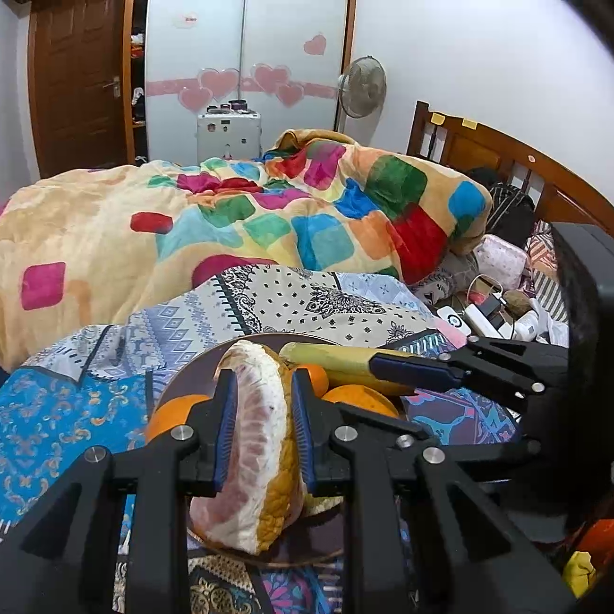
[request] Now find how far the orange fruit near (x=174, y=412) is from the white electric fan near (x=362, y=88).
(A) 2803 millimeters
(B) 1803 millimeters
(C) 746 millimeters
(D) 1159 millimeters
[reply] (B)
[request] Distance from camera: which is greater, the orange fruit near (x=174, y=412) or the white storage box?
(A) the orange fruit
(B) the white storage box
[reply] (B)
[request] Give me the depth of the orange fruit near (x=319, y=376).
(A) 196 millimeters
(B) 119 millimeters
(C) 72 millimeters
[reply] (A)
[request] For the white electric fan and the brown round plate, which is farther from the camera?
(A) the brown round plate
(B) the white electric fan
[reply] (B)
